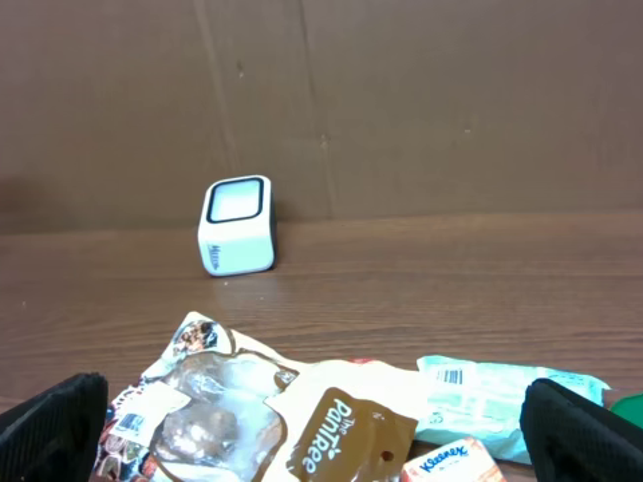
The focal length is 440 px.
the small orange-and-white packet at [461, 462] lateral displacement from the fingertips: 3.2 inches to the right
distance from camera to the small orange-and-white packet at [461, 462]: 9.6 inches
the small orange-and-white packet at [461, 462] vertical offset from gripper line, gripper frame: 5.7 inches down
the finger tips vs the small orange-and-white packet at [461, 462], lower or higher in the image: higher
